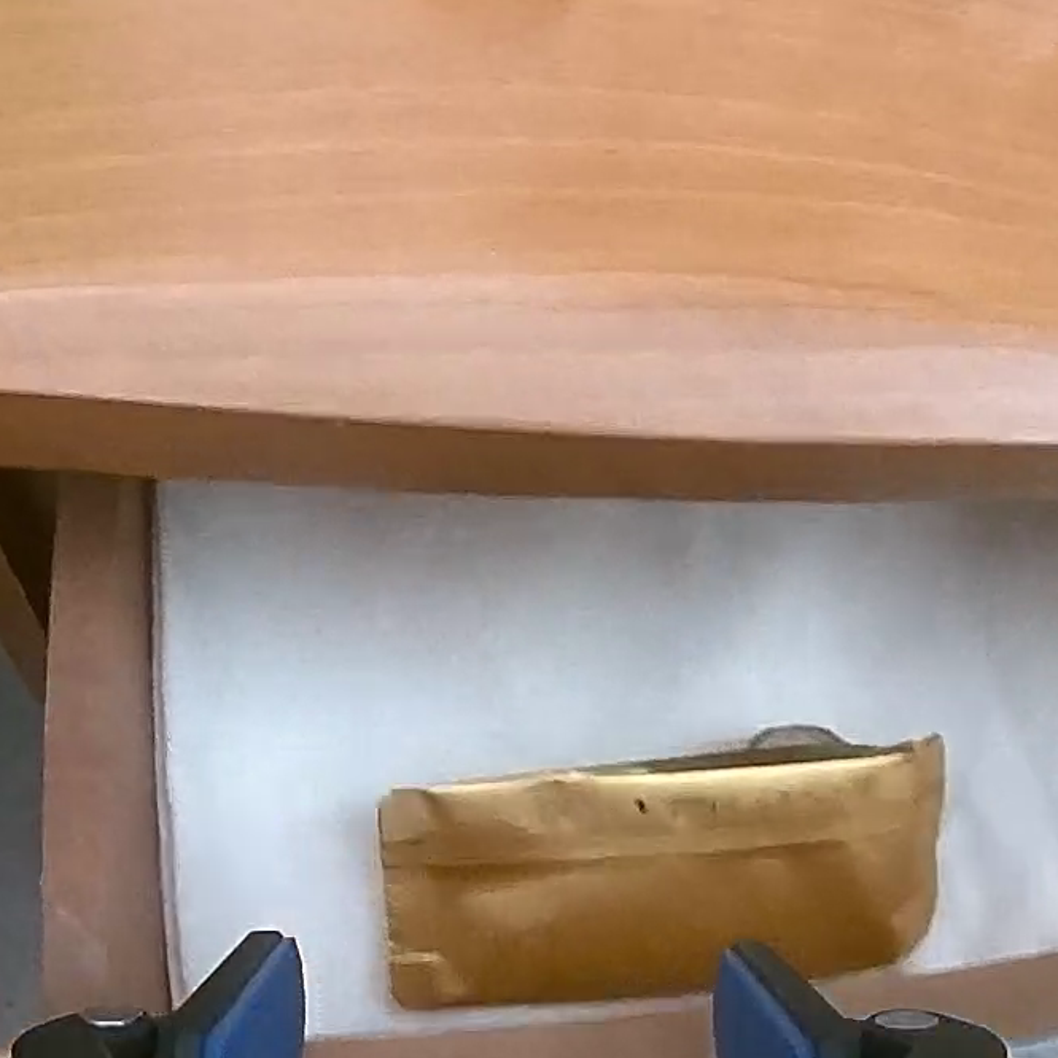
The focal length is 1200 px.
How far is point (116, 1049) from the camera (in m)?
0.10
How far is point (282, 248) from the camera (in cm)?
18.1
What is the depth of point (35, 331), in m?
0.17
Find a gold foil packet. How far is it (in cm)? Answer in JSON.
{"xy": [560, 886], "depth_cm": 27.1}
